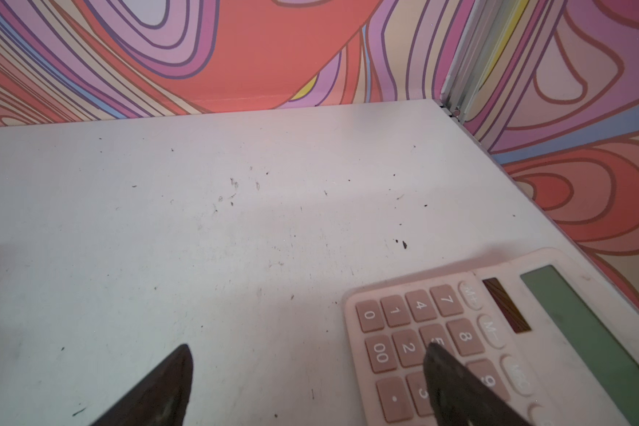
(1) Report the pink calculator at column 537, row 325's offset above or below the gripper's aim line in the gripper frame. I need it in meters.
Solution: 0.034 down
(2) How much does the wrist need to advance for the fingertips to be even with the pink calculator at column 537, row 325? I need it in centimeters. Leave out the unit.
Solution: 4.1
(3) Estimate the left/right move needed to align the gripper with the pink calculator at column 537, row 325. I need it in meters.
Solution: 0.142 to the right
